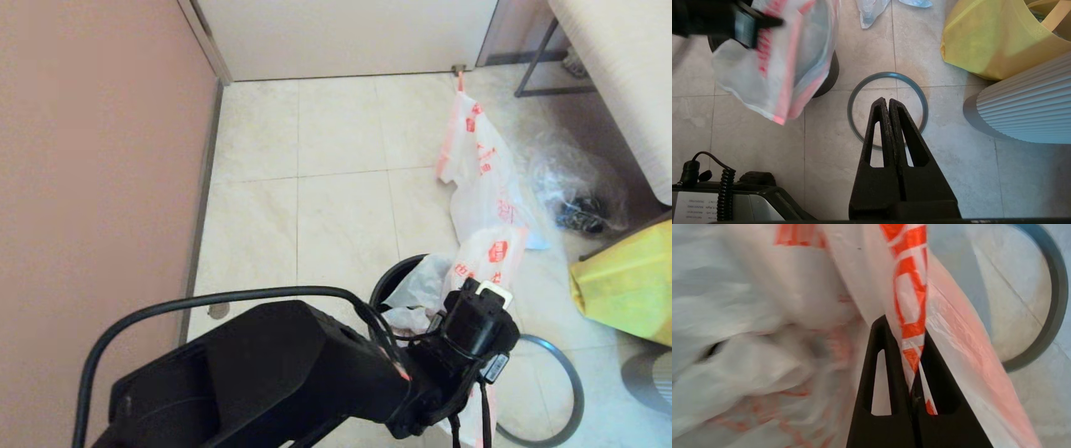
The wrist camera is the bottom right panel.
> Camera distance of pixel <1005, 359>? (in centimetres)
Roughly 48.6 centimetres from the viewpoint.
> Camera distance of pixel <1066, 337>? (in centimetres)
Roughly 50.1 centimetres from the viewpoint.
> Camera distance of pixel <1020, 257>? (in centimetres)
Roughly 48.2 centimetres from the viewpoint.
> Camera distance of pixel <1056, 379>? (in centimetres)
Roughly 50.0 centimetres from the viewpoint.
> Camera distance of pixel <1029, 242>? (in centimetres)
Roughly 48.3 centimetres from the viewpoint.
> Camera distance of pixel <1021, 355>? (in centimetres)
Roughly 48.8 centimetres from the viewpoint.
